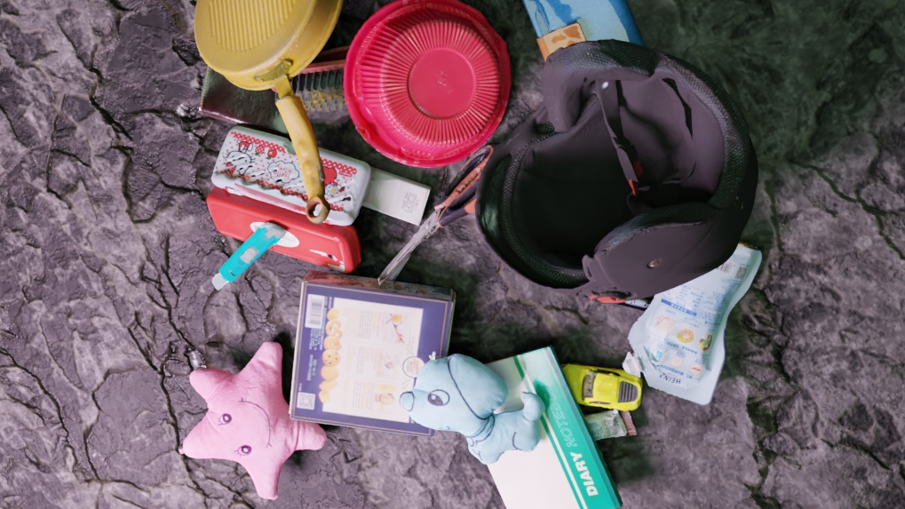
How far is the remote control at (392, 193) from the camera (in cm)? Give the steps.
Opposite edges: (367, 187), (426, 206)
Actual size across the view: about 7.5 cm
Size in the image = sqrt((426 - 367)^2 + (206 - 187)^2) = 62 px
Focal length: about 810 px
Distance from the camera = focal length * actual size / size in the image = 810 * 7.5 / 62 = 98.0 cm
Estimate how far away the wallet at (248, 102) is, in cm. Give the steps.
Opposite edges: (199, 106), (286, 128)
Actual size across the view: about 11.0 cm
Size in the image = sqrt((286 - 199)^2 + (128 - 106)^2) = 90 px
Distance from the camera = focal length * actual size / size in the image = 810 * 11.0 / 90 = 99.0 cm
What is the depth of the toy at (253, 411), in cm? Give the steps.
Opposite edges: (266, 341), (267, 500)
Actual size across the view: about 20.3 cm
Size in the image = sqrt((267 - 266)^2 + (500 - 341)^2) = 159 px
Distance from the camera = focal length * actual size / size in the image = 810 * 20.3 / 159 = 103.4 cm
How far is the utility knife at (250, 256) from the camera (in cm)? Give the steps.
Opposite edges: (214, 287), (278, 225)
Actual size across the view: about 11.1 cm
Size in the image = sqrt((278 - 214)^2 + (287 - 225)^2) = 89 px
Distance from the camera = focal length * actual size / size in the image = 810 * 11.1 / 89 = 101.0 cm
